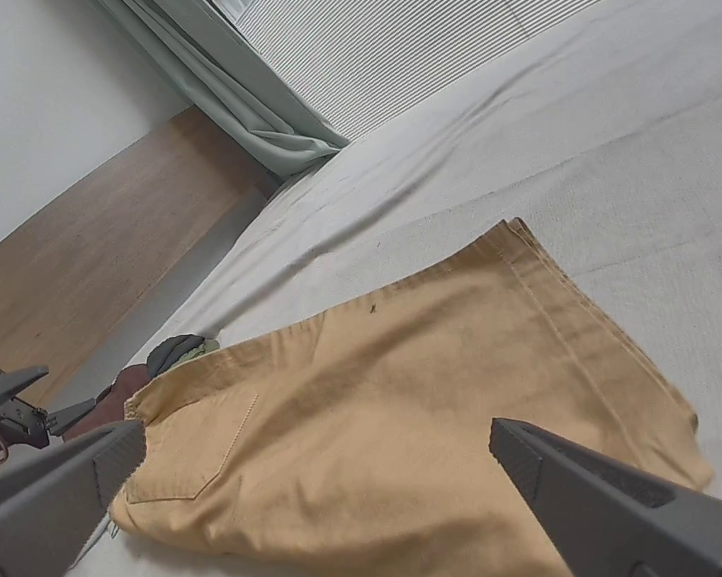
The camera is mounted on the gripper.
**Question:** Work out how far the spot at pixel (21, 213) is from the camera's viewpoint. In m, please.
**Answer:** 0.750

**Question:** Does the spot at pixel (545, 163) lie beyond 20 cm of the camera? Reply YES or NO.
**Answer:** YES

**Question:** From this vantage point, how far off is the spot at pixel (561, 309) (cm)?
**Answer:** 21.1

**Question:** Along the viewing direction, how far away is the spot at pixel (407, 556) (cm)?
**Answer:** 14.9

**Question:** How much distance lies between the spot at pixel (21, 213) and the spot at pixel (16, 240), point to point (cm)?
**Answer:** 9.2

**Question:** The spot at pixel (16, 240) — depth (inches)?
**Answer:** 28.3

